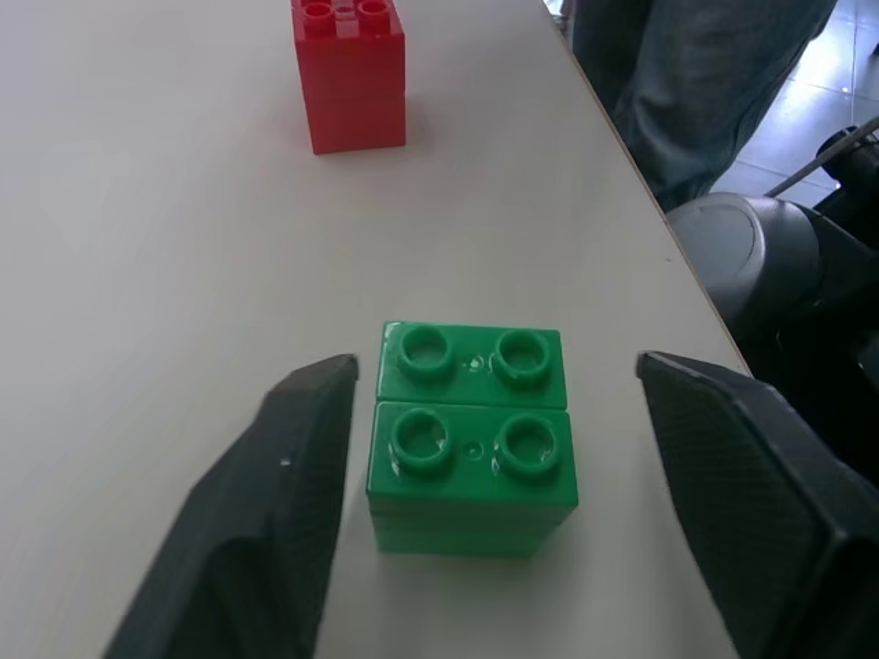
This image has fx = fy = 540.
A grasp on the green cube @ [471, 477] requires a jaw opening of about 3.4 cm.
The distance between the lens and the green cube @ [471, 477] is 8.9 cm.
